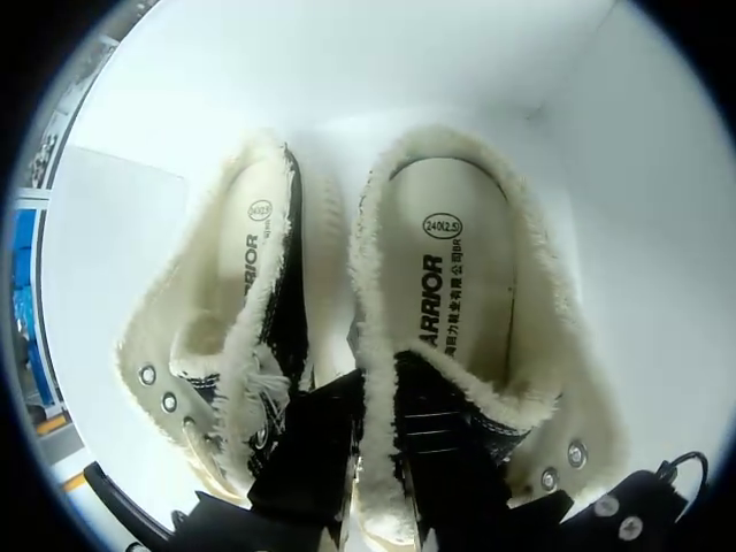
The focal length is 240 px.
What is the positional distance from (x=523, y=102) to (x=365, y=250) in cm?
15.0

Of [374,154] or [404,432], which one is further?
[374,154]

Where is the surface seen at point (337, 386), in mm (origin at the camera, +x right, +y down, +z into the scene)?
(-14, 38, 84)

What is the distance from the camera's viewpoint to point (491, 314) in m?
0.106

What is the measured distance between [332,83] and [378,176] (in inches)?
2.58

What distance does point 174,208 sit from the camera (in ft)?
0.467

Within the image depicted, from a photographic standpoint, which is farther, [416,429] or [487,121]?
[487,121]

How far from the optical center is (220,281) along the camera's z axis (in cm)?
12.2

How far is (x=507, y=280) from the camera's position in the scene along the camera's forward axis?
0.343 feet

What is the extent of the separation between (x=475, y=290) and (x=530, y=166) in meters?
0.093

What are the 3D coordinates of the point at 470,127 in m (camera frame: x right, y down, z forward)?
(0.059, -0.098, 0.120)

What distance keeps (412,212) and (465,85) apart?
0.308 ft

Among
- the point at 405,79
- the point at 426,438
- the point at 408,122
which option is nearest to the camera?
the point at 426,438

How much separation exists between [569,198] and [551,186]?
0.016 meters

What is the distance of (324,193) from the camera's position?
0.129m

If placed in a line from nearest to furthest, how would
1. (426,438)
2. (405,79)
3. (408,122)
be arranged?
(426,438) < (405,79) < (408,122)

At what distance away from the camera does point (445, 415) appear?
2.70 inches

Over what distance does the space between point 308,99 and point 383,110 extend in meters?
0.047

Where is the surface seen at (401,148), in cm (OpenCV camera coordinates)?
(1.3, -6.8, 10.9)

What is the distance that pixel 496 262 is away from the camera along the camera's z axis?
105mm

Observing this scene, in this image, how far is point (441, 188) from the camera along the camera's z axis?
0.360 ft

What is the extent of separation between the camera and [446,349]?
10.6cm

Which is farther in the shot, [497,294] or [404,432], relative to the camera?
[497,294]
